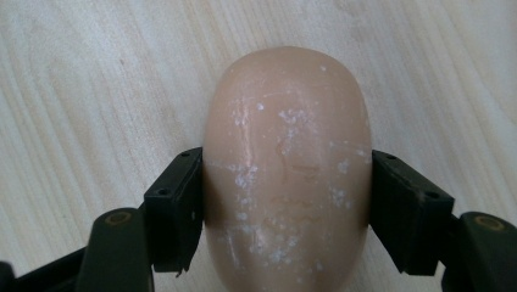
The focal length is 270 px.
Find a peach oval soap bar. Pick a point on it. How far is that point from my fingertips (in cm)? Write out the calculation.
Where the fingertips would meet: pixel (279, 161), depth ≈ 11.2 cm
Peach oval soap bar: pixel (288, 145), depth ≈ 7.1 cm
Forward = object depth - fingertip depth = 7.1 - 11.2 = -4.1 cm
Right of the fingertips ≈ -0.1 cm
Down from the fingertips ≈ -0.7 cm
Straight-line distance = sqrt(forward^2 + right^2 + down^2) = sqrt((-4.1)^2 + (-0.1)^2 + (-0.7)^2) = 4.2 cm
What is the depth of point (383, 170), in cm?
7.9
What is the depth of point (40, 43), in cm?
10.2
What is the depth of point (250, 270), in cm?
7.2
